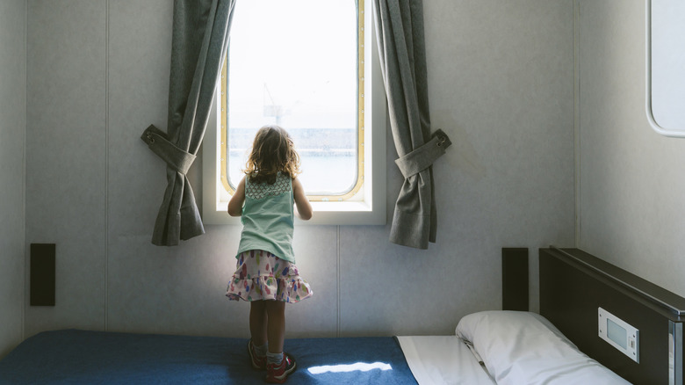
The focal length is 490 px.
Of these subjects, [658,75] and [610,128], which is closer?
[658,75]

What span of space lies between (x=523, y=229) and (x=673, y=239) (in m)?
0.81

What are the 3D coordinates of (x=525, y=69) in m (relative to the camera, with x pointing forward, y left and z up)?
(2.54, -0.95, 0.63)

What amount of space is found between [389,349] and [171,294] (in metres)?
1.14

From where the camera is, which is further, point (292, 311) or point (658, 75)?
point (292, 311)

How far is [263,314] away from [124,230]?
0.90 m

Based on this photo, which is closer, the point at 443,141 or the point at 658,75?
the point at 658,75

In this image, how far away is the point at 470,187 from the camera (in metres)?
2.55

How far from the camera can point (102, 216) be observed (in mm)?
2512

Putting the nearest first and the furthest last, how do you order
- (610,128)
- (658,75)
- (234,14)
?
1. (658,75)
2. (610,128)
3. (234,14)

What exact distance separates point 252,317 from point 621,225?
65.6 inches

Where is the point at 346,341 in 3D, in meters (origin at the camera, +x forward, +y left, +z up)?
(2.41, -0.02, -0.73)

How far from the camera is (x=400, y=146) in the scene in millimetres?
2449

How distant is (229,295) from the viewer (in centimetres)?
212

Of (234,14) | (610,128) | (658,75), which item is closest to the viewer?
(658,75)

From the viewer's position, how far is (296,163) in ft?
7.57

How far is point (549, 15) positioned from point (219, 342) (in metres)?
2.34

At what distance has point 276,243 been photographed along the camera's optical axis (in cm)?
214

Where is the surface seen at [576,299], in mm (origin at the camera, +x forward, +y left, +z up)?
(2164, -1029, -469)

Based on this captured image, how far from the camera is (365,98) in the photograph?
8.65 ft

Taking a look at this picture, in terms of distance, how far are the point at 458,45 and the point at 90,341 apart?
2.33m

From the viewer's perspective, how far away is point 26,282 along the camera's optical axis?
2.52m

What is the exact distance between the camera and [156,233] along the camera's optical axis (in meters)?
2.38
